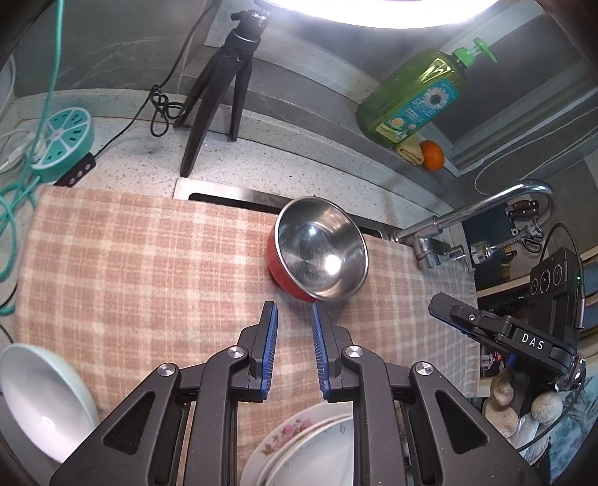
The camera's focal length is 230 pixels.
Question: Tell me how far into the scene the checked cloth located at (149, 269) sits, measured from the camera.
Answer: 7.3 in

Question: What is the true 3D distance from the red-walled steel bowl located at (321, 250) to the checked cloth located at (149, 269)?
Answer: 7.4 in

Question: Please estimate how far point (163, 316) lies from point (187, 179).
Answer: 6.9 in

Question: From the camera, how far is point (463, 96)?
Answer: 14.3 in

Question: Can you tell if the red-walled steel bowl located at (321, 250) is more than 5 in away from the camera?
Answer: yes

